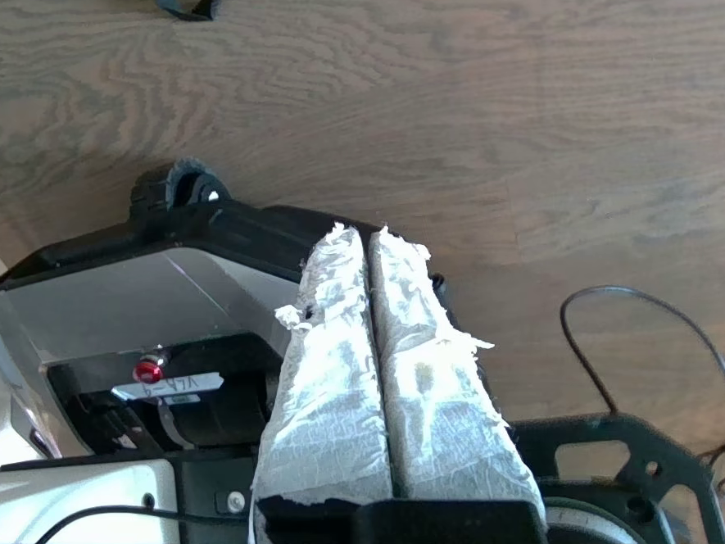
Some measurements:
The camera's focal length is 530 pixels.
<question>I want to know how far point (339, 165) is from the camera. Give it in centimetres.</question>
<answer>62.4 cm.</answer>
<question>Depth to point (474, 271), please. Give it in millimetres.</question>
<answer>697 mm.</answer>
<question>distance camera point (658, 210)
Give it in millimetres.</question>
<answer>616 mm.</answer>
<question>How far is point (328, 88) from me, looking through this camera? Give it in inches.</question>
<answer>22.6 in.</answer>
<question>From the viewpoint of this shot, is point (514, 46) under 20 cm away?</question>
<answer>Nope.</answer>
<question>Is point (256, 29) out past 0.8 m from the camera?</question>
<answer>Nope.</answer>
